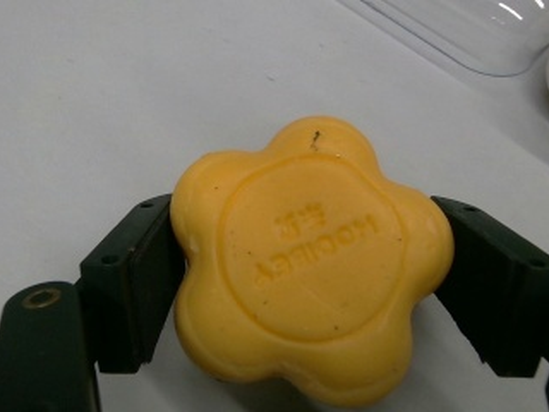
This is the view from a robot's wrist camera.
Q: So how far away from us is the yellow flower-shaped soap bar at (318,242) in this picture?
A: ~6.7 cm.
Q: The yellow flower-shaped soap bar at (318,242) — how wide is it in reality?
A: ~5.3 cm.
